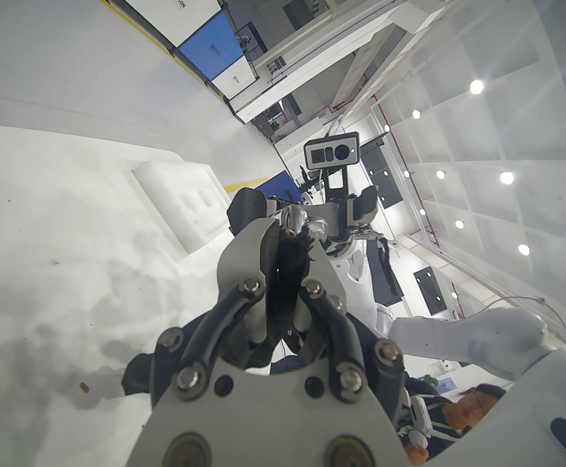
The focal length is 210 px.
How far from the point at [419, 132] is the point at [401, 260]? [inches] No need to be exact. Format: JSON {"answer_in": 157}
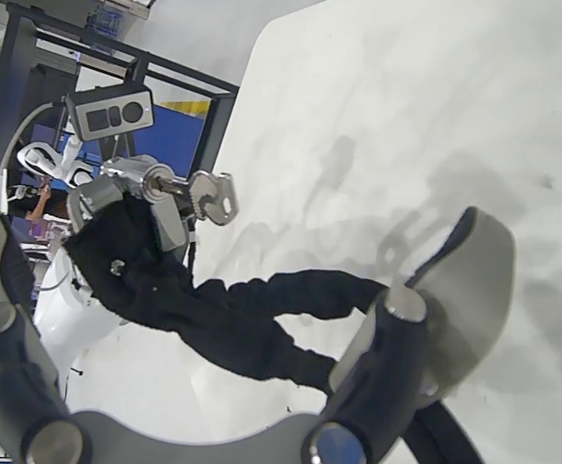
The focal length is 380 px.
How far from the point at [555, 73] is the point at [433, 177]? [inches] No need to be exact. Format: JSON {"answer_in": 4}
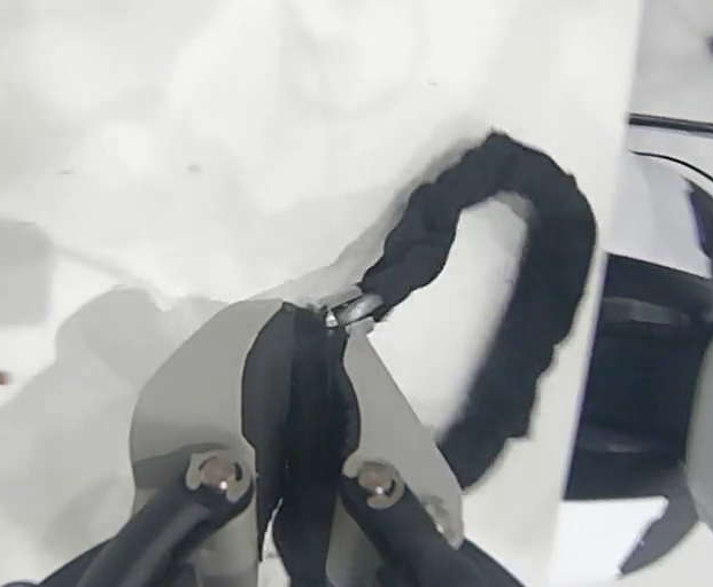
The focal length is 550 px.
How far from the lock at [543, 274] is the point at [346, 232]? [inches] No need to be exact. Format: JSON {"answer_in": 4}
